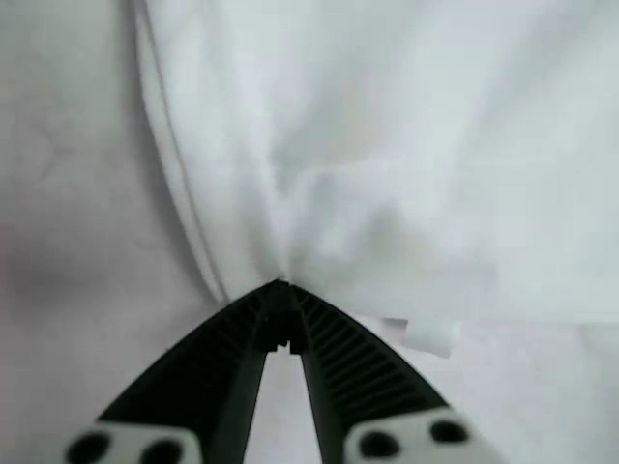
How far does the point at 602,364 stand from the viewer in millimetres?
129

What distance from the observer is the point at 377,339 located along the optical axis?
115mm

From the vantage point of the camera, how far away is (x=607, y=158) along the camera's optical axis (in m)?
0.113

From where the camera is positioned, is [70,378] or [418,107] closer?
[418,107]

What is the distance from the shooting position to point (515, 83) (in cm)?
10.8

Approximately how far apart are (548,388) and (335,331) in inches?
2.73

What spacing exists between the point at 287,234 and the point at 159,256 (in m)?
0.039

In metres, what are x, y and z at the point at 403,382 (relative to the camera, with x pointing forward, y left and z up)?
(0.101, -0.022, -0.035)

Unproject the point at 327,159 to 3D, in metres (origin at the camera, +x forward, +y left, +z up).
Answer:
(0.130, -0.005, 0.021)

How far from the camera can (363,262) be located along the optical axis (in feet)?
0.457

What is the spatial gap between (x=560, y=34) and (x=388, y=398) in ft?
0.310

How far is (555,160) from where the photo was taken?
114mm

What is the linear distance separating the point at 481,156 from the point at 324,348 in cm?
6.4

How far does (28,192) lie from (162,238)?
0.123 feet

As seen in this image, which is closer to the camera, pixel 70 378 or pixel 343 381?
pixel 343 381

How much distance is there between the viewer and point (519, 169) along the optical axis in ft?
0.376

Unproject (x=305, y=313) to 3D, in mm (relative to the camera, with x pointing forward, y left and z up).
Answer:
(128, 1, -24)

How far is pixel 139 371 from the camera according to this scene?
13.4 centimetres

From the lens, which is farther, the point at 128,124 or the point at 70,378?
the point at 70,378

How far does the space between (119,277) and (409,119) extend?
9.1cm

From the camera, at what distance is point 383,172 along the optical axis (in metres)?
0.127
